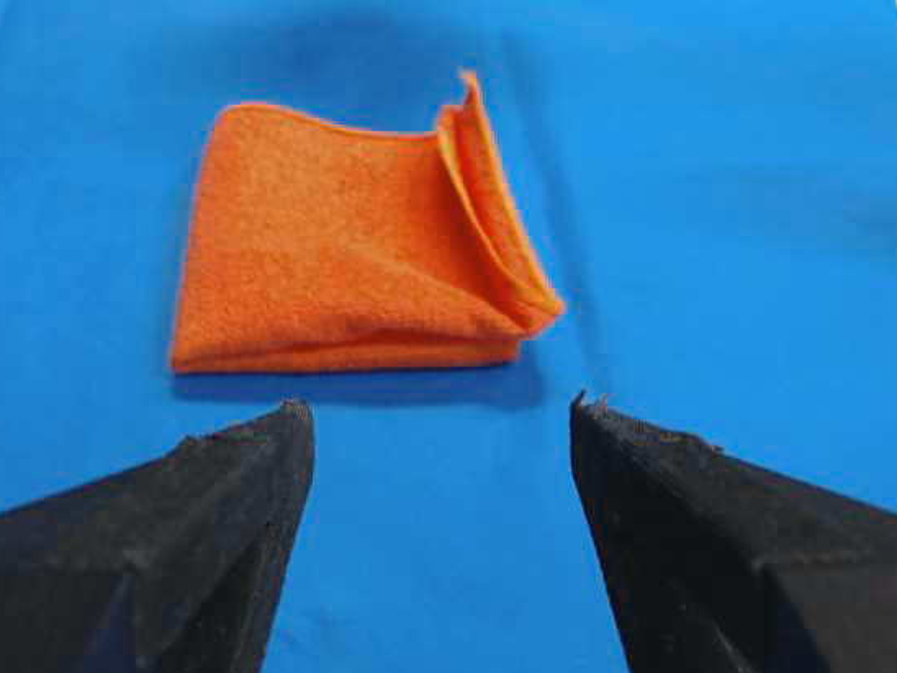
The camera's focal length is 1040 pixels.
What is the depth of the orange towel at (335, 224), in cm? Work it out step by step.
Physical span: about 13.5 cm
Opposite edges: (192, 229), (519, 218)
Span in the image = sqrt((519 - 192)^2 + (229 - 218)^2) = 327 px
Distance from the camera = focal length * physical span / span in the image = 1040 * 13.5 / 327 = 42.9 cm
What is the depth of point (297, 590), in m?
0.347
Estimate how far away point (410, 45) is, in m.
0.570
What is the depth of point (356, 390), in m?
0.405
